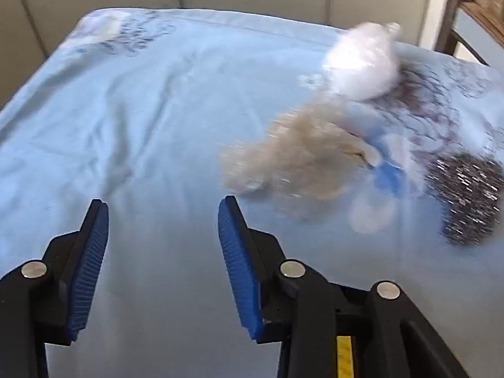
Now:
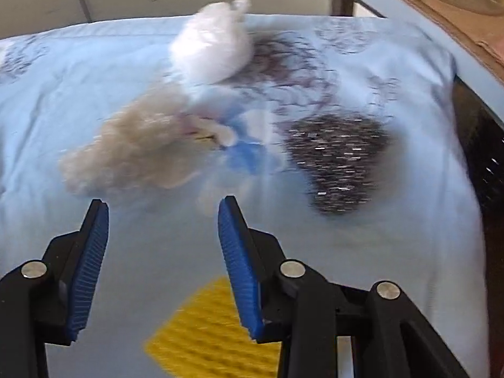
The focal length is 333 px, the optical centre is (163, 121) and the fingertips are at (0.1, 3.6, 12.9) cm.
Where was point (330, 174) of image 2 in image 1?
[469, 208]
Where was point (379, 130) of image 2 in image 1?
[503, 176]
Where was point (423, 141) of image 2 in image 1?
out of view
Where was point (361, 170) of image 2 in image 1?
[494, 208]
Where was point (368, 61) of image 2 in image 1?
[484, 107]
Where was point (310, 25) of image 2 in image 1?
[438, 62]
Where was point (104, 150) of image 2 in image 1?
[283, 152]
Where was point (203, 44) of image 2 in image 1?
[364, 62]
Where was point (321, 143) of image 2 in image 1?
[465, 178]
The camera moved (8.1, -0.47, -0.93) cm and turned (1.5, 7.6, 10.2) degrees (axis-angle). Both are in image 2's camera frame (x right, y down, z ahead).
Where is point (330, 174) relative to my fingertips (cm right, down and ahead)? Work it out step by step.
In image 1: (469, 208)
Lens distortion: too large to triangulate
Estimated depth ≈ 15.9 cm
Right of the camera ≈ 8.9 cm
Down from the camera ≈ 2.8 cm
From the fingertips = (right, down, depth) - fingertips = (8.9, 2.8, 15.9) - (0.1, 3.6, 12.9) = (8.8, -0.8, 3.0) cm
Is that point where the fingertips would close? no
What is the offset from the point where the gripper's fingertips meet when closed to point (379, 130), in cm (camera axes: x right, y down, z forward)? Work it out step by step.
In image 1: (503, 176)
Lens distortion: too large to triangulate
Estimated depth ≈ 16.3 cm
Right of the camera ≈ 12.5 cm
Down from the camera ≈ 0.5 cm
From the fingertips = (right, down, depth) - fingertips = (12.5, 0.5, 16.3) - (0.1, 3.6, 12.9) = (12.4, -3.1, 3.4) cm
Is that point where the fingertips would close? no
